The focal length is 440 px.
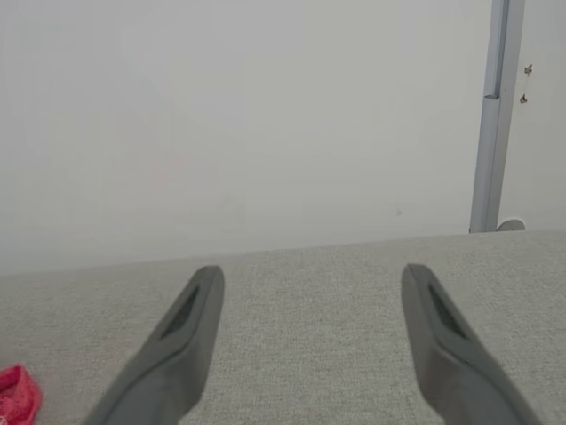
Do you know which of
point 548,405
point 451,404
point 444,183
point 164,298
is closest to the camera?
point 451,404

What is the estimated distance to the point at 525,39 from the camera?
1.796ft

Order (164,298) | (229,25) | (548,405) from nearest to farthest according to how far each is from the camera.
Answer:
(548,405)
(164,298)
(229,25)

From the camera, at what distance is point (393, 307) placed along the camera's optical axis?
1.086 feet

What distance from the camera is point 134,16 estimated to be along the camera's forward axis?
0.489 meters

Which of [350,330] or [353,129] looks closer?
[350,330]

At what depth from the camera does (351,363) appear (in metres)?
0.282

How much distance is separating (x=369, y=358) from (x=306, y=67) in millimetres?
356

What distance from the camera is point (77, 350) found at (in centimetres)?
31.8

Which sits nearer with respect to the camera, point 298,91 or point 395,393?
point 395,393

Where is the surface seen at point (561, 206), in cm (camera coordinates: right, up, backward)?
(42.4, 0.8, -65.7)

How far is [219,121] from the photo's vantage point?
544mm

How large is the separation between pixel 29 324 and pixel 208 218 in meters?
0.275

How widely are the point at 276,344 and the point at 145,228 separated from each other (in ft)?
1.168

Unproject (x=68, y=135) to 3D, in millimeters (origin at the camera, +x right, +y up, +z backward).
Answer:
(-261, 94, -546)

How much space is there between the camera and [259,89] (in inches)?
20.80

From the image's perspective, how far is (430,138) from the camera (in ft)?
1.805

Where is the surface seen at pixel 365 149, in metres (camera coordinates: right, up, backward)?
(0.106, 0.080, -0.563)

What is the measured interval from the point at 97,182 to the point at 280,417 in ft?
1.405

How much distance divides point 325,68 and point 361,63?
0.140ft

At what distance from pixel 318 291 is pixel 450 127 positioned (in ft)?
1.009

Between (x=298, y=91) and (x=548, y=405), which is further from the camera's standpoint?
(x=298, y=91)

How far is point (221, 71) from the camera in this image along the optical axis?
519 millimetres
